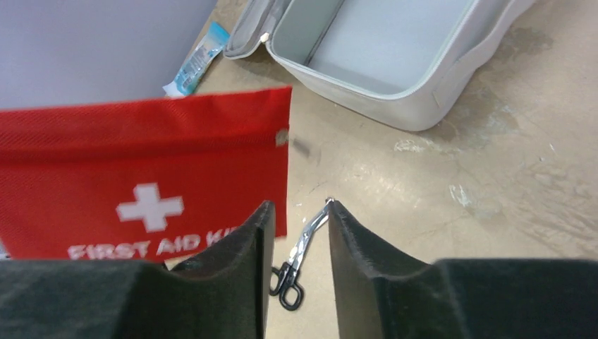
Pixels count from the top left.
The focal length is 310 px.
Does the surface at (578, 230) lie beyond 430 millimetres of the camera? True or false?
False.
Checking: how far is the surface at (186, 41) from my camera right now (millimetres)?
668 millimetres.
Determine the distance from the surface at (382, 193) to the surface at (281, 176). I need it in millimetres.
171 millimetres.
Depth estimate for the surface at (384, 111), please. I need it in millimetres.
303 millimetres.
i need the depth for the surface at (171, 242)
I need it in millimetres.
208 millimetres.
